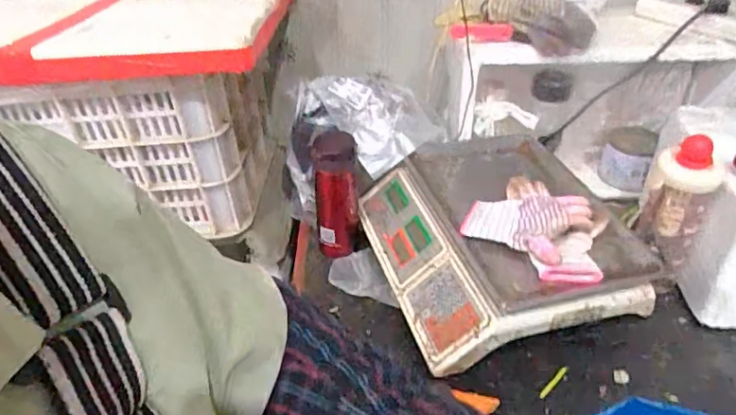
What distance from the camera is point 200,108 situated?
2.454 ft

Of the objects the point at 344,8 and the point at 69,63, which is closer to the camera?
the point at 69,63

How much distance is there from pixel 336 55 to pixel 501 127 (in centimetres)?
43.8

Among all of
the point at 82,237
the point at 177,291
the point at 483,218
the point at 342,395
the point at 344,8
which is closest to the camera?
the point at 82,237

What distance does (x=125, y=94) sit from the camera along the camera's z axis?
2.377 feet

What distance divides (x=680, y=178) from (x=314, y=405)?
1.900 ft

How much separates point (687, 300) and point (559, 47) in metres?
0.41

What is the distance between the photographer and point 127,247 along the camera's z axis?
0.751 feet

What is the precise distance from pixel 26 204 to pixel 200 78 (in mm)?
552

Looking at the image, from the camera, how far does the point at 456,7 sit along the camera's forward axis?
88.1cm

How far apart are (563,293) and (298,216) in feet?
1.60

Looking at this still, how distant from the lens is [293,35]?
1.04m

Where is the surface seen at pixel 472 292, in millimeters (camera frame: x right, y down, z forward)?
(130, 106, 682)

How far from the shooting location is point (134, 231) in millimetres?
235

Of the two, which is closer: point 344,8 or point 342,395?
point 342,395

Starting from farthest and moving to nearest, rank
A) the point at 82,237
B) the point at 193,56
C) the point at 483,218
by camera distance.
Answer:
the point at 483,218, the point at 193,56, the point at 82,237

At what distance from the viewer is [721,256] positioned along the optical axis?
0.70m

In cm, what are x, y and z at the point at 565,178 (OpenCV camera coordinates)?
(31.1, -4.6, 86.3)

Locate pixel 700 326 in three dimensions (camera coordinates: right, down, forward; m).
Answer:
(0.457, 0.163, 0.752)

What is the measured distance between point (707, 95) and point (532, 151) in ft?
0.95

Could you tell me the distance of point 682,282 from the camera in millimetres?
767

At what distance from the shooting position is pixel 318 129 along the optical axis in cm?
87.5

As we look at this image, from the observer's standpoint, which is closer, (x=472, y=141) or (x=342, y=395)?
(x=342, y=395)
